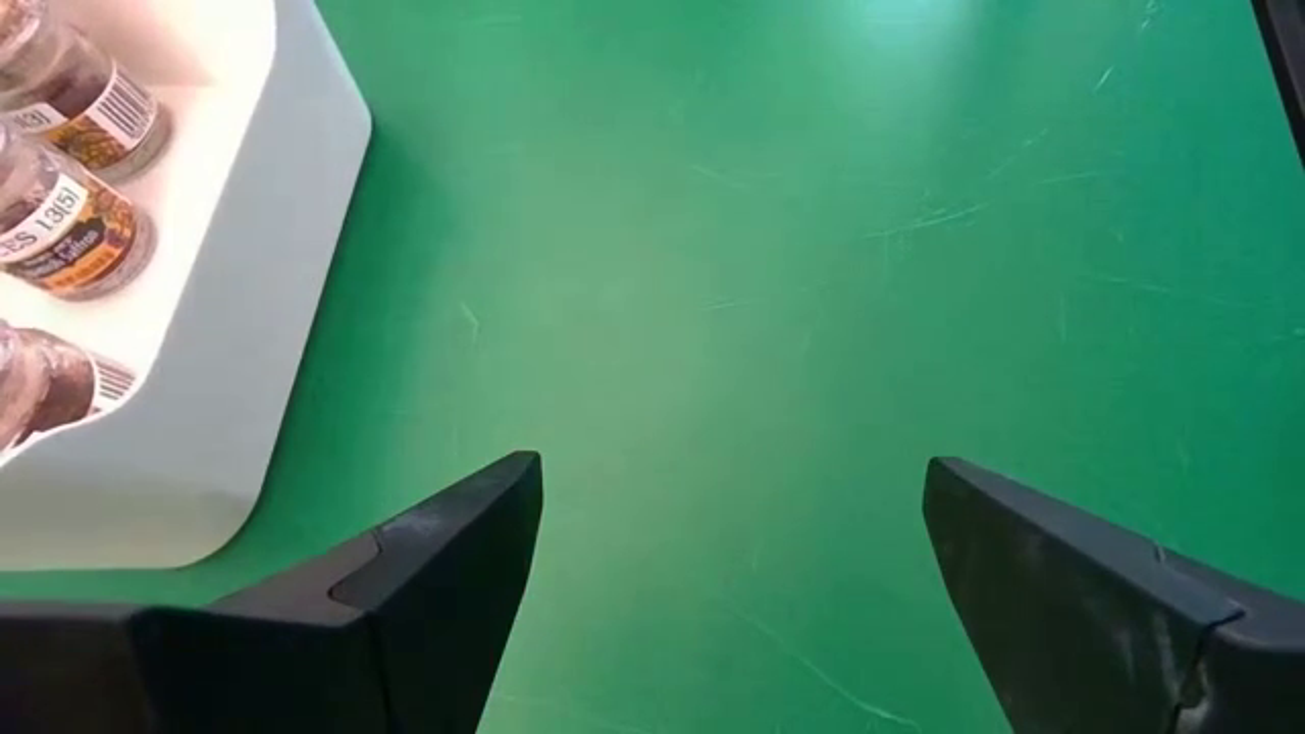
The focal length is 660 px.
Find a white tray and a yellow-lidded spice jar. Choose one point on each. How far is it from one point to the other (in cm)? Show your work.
White tray: pixel (129, 490), depth ≈ 14.9 cm
Yellow-lidded spice jar: pixel (74, 231), depth ≈ 20.1 cm
Gap across the image ≈ 9.2 cm
Depth gap = 20.1 − 14.9 = 5.2 cm
Total distance = √(gap across the image² + depth gap²) = √(9.2² + 5.2²) = 10.6 cm
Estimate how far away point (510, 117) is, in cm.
24.2
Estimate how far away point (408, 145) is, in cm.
24.1
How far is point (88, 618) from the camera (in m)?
0.04
